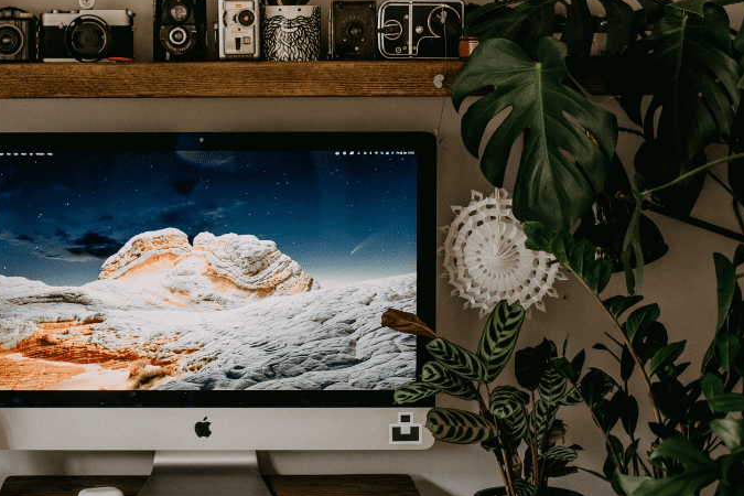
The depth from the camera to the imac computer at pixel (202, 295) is 153 cm.
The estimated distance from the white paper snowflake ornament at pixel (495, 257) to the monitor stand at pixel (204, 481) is 52 cm.
